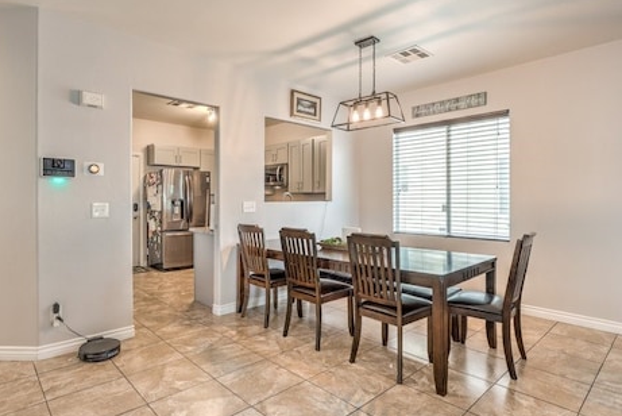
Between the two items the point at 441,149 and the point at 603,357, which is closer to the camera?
the point at 603,357

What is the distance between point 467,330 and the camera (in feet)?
11.3

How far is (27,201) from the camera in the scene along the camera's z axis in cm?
271

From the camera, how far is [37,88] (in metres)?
2.70

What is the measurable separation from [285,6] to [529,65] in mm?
2662

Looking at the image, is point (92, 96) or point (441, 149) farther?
point (441, 149)

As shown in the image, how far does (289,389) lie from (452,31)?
303 centimetres

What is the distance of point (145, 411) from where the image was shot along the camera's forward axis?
6.77 ft

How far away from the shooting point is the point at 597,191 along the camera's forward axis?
351cm

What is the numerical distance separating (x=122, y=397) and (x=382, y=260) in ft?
6.05

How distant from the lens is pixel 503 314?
2.47 metres

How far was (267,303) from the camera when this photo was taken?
133 inches

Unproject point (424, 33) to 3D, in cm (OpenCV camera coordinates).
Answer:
(94, -145, 315)

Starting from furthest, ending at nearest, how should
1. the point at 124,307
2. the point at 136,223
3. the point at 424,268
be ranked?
1. the point at 136,223
2. the point at 124,307
3. the point at 424,268

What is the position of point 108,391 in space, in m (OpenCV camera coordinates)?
(-1.28, 1.16, 2.27)

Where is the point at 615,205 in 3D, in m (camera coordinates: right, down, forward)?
(2.72, -0.02, 3.42)

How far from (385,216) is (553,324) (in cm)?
221

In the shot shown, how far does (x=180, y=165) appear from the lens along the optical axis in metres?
6.51

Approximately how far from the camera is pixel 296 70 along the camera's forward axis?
13.3 ft

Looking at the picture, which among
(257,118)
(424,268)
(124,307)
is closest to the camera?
(424,268)

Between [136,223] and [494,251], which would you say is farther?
[136,223]

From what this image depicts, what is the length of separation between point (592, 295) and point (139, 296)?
4859 mm

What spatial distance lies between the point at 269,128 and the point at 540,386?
525cm
